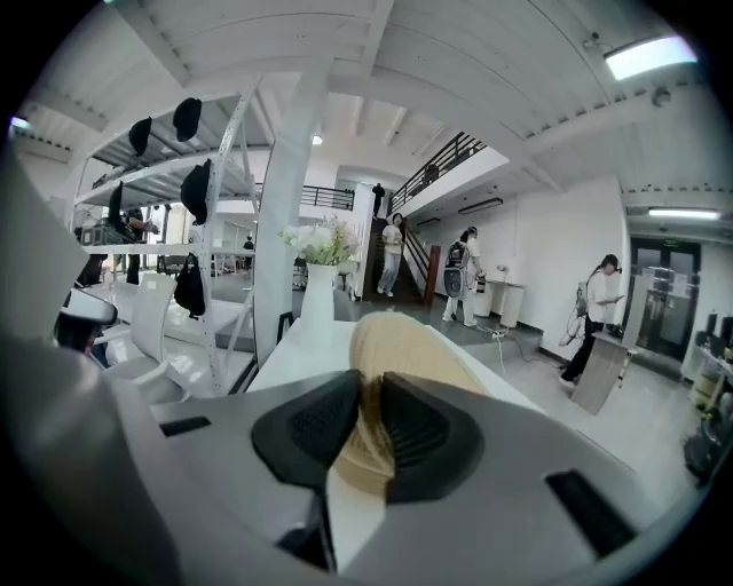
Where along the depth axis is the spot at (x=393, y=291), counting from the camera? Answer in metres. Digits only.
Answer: 3.849
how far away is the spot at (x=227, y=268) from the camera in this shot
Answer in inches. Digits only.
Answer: 149.7
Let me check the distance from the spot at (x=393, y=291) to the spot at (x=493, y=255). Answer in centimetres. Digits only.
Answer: 226.7
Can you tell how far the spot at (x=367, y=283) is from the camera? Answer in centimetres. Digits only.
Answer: 331.9
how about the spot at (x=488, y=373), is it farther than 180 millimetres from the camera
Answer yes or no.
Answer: Yes.
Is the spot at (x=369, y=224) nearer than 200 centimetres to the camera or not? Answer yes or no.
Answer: No.
